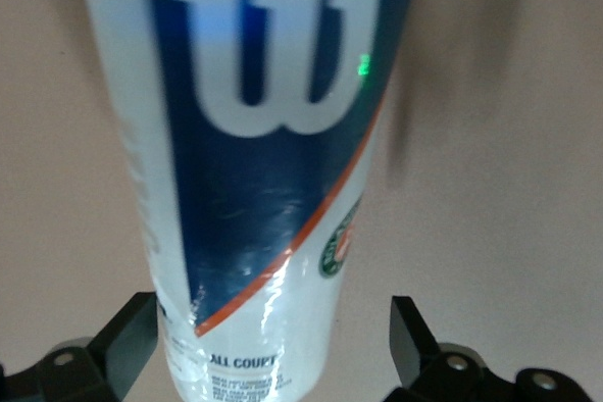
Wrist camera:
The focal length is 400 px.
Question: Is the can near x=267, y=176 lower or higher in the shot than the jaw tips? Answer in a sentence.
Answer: In the shot, the can near x=267, y=176 appears higher than the jaw tips.

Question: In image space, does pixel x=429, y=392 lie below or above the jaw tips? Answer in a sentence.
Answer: In the picture, pixel x=429, y=392 is below the jaw tips.

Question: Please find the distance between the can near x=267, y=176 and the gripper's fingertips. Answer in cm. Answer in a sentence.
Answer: The gap is 9.1 cm.

